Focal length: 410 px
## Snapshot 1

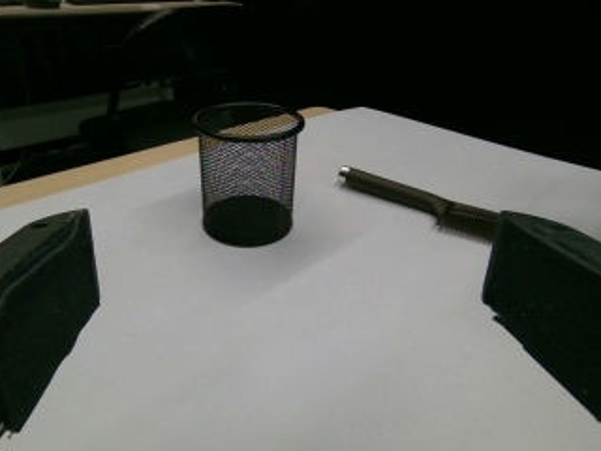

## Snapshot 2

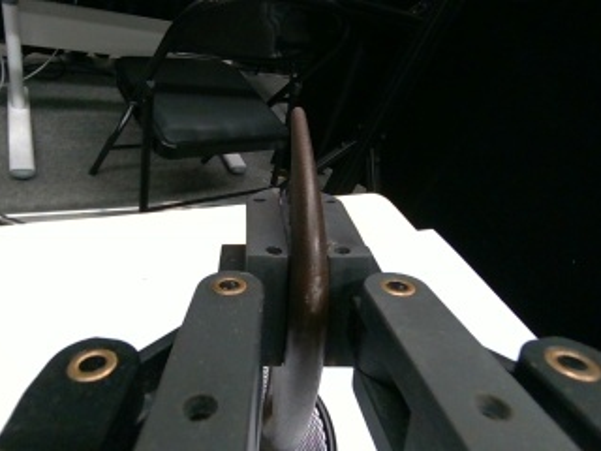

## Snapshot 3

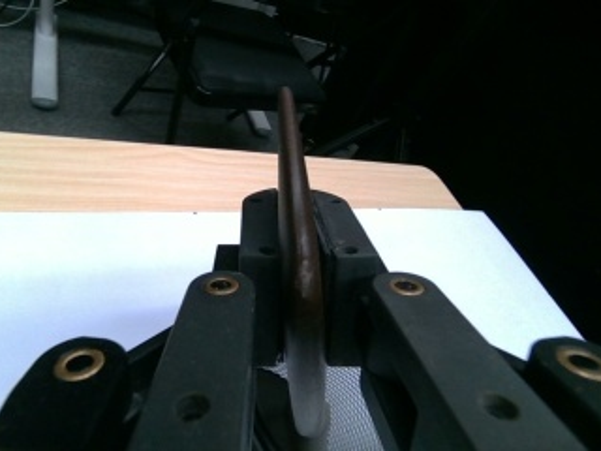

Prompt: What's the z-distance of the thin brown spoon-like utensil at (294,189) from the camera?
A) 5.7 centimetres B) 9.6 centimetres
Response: B)

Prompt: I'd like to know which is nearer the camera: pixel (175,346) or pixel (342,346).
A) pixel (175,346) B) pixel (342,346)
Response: A)

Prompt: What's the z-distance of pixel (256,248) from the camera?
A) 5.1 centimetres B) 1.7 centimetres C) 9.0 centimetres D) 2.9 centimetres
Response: C)

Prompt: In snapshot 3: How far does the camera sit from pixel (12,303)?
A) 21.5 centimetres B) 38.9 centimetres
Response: A)

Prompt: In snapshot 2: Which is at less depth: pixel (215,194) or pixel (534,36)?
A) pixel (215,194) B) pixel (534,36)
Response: B)

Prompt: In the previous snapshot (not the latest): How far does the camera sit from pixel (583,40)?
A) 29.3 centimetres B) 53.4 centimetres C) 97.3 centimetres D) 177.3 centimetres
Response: C)

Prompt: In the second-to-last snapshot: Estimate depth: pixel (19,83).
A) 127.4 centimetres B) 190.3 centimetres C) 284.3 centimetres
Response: A)

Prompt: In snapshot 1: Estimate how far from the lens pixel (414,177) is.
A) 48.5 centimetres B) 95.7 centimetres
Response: A)

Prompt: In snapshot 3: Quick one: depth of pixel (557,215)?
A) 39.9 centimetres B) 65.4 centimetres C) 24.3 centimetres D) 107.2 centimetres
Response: D)

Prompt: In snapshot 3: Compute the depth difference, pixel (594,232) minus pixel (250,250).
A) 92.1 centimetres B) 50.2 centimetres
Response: A)

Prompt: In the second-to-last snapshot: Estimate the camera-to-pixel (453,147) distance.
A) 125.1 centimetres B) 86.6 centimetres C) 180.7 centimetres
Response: A)

